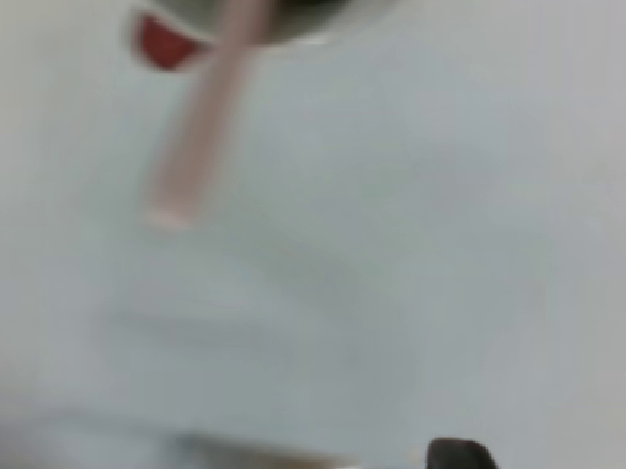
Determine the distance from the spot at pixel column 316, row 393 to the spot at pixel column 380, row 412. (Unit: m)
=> ~0.032 meters
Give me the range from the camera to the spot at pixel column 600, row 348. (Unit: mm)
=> ~341 millimeters
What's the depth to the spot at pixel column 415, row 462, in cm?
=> ~41.7 centimeters
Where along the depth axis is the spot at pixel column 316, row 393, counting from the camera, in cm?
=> ~41.7 centimeters
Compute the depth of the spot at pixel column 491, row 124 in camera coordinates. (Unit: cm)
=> ~30.2 centimeters
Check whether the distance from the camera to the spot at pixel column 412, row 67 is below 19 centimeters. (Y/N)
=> N
